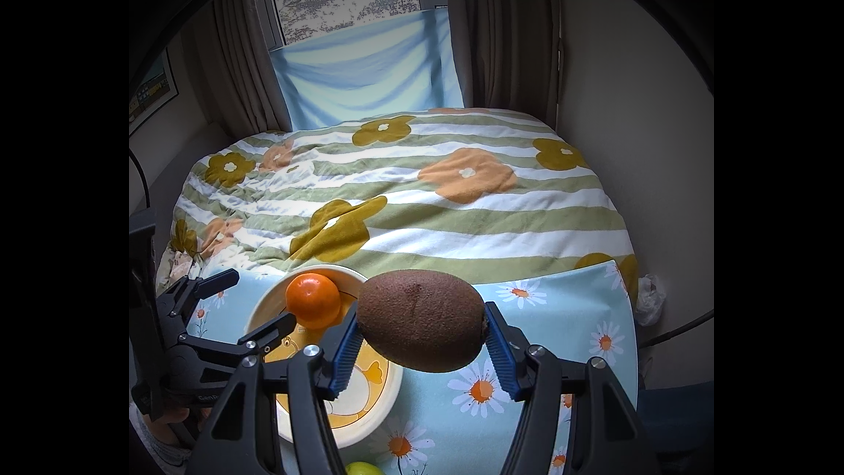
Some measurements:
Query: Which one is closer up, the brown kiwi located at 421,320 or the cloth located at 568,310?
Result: the brown kiwi
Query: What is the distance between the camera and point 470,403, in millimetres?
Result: 163 millimeters
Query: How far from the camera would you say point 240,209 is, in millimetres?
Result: 746 millimeters
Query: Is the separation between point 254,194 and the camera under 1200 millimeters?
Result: yes
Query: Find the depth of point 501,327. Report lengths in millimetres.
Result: 87 millimeters
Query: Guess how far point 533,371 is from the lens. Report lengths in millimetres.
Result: 63 millimeters
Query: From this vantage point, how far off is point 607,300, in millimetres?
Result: 197 millimeters
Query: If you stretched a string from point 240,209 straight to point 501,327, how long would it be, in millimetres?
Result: 1072 millimeters
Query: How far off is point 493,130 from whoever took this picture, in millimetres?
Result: 802 millimeters
